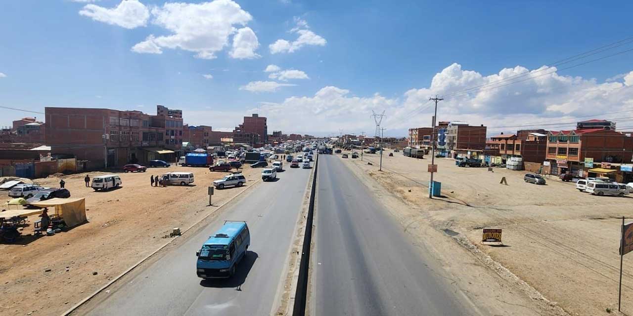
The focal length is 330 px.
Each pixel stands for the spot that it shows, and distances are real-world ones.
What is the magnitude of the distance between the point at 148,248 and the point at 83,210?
10.6 m

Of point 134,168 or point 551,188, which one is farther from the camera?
point 134,168

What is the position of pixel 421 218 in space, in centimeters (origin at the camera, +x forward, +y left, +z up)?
(2695, -862, -501)

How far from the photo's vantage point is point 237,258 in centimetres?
1413

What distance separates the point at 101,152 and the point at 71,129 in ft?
22.9

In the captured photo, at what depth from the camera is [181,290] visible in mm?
12438

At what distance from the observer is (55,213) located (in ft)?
74.8

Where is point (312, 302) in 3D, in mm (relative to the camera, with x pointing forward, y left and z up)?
(11883, 152, -5251)

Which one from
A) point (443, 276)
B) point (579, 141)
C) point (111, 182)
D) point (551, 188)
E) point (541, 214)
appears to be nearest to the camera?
point (443, 276)

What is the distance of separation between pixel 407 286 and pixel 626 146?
6613 cm

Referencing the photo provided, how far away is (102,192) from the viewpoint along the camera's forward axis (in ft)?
122

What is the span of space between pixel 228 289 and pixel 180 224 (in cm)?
1247

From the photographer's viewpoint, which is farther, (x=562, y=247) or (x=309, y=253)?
(x=562, y=247)

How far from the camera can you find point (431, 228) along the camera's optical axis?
2389cm

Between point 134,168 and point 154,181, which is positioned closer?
point 154,181

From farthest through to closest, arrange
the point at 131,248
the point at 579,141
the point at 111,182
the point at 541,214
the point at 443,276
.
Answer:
the point at 579,141, the point at 111,182, the point at 541,214, the point at 131,248, the point at 443,276

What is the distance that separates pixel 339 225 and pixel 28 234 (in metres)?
20.3

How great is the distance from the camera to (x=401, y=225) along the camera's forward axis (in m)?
24.4

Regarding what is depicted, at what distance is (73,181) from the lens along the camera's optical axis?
45000 millimetres

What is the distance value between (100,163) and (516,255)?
67149mm

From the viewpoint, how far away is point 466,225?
25438mm

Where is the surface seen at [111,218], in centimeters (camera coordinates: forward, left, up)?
(2528, 1582, -470)

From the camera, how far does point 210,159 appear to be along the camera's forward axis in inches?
2749
